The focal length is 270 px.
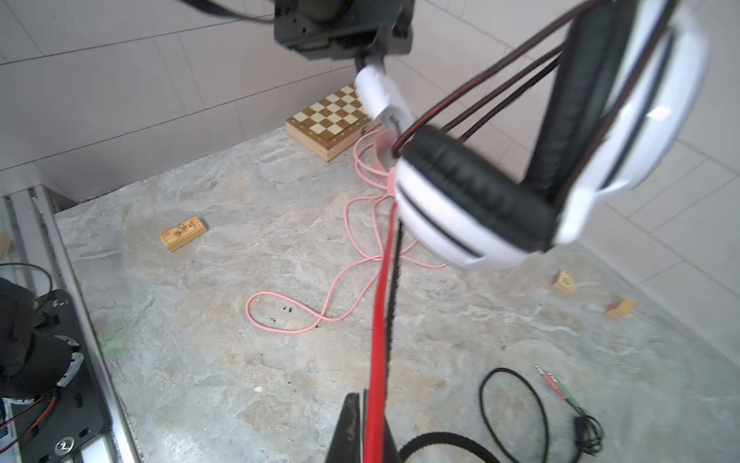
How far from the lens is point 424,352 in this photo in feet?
1.249

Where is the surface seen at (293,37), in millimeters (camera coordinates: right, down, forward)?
(-50, -116, 183)

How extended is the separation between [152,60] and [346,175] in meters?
0.359

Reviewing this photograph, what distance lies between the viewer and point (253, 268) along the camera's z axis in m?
0.416

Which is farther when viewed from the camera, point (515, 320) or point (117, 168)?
point (117, 168)

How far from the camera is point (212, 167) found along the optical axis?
20.52 inches

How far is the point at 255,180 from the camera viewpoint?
51.6 cm

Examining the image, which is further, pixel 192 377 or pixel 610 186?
pixel 192 377

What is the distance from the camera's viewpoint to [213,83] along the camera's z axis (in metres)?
0.532

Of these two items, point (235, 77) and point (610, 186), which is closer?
point (610, 186)

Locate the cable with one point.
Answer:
[380, 306]

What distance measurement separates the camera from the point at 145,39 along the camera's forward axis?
17.08 inches

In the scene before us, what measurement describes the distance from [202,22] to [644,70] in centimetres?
58.9

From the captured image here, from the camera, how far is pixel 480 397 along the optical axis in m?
0.355

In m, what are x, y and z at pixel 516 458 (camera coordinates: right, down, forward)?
(0.181, 0.264, 0.324)

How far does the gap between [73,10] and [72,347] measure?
41.1 cm

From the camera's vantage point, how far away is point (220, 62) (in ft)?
1.712

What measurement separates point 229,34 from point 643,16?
0.585 m
